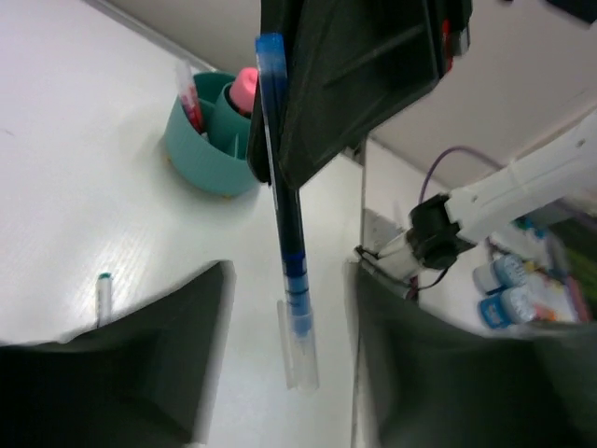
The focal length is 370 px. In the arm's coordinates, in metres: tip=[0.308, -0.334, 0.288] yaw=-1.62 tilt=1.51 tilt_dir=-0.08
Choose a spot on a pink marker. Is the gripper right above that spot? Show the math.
Pink marker: at (243, 88)
Spot straight below the gripper: (285, 269)
Error right in the image ≈ 0.002 m
Error up in the image ≈ 0.291 m
Image right, in the arm's axes = (cos(yaw), sin(yaw)) = (cos(-1.62), sin(-1.62)) = (-0.049, -0.999)
Image up, in the arm's axes = (-sin(yaw), cos(yaw)) = (0.999, -0.049)
Move = error right * image right + error up * image up = 0.002 * (-0.049, -0.999) + 0.291 * (0.999, -0.049) = (0.291, -0.016) m
New position = tip + move = (0.308, -0.334) + (0.291, -0.016) = (0.599, -0.350) m
Length of the move = sqrt(0.291^2 + (-0.016)^2) = 0.291 m
Lined up (within 0.02 m)? 0.291 >= 0.02, so no
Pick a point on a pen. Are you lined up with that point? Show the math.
Pen: at (187, 89)
Spot straight below the gripper: (285, 269)
Error right in the image ≈ -0.054 m
Error up in the image ≈ 0.295 m
Image right, in the arm's axes = (cos(yaw), sin(yaw)) = (cos(-1.62), sin(-1.62)) = (-0.049, -0.999)
Image up, in the arm's axes = (-sin(yaw), cos(yaw)) = (0.999, -0.049)
Move = error right * image right + error up * image up = -0.054 * (-0.049, -0.999) + 0.295 * (0.999, -0.049) = (0.297, 0.039) m
New position = tip + move = (0.308, -0.334) + (0.297, 0.039) = (0.605, -0.295) m
Length of the move = sqrt(0.297^2 + 0.039^2) = 0.300 m
Lined up (within 0.02 m)? 0.300 >= 0.02, so no
